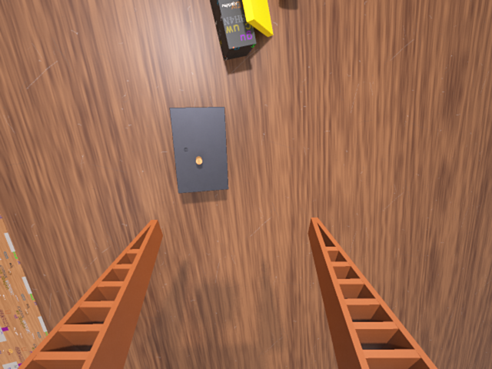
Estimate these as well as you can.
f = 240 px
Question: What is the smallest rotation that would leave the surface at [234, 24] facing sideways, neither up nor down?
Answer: 90°

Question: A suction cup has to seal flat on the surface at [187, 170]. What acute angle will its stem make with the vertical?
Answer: 0°

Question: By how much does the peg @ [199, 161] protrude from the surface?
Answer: 0.02 m

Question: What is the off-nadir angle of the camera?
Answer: 18°

